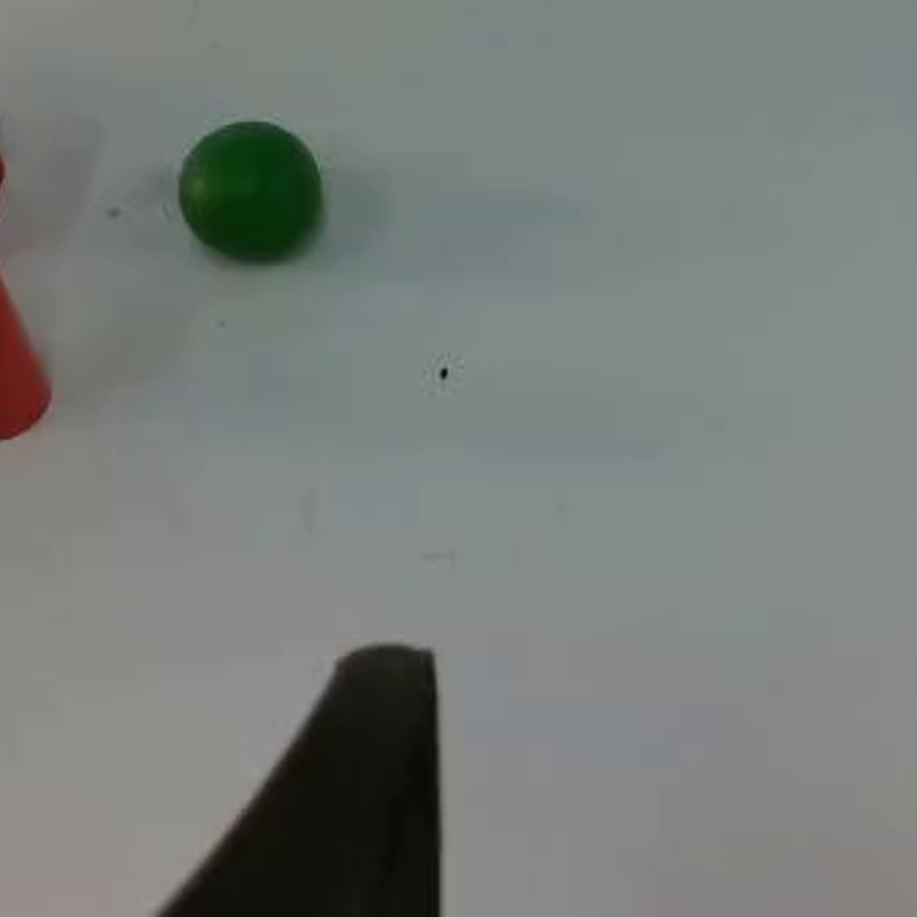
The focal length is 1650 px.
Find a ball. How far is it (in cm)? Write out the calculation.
Location: (250, 177)
Opposite edges: (180, 189), (321, 189)
Apparent span = 321 - 180 = 141 px
Real span: about 4.3 cm
Distance = focal length * real span / apparent span = 1650 * 4.3 / 141 = 50.3 cm
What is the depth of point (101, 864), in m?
0.401
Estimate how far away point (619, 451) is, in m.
0.471
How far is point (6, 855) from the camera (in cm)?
40.4
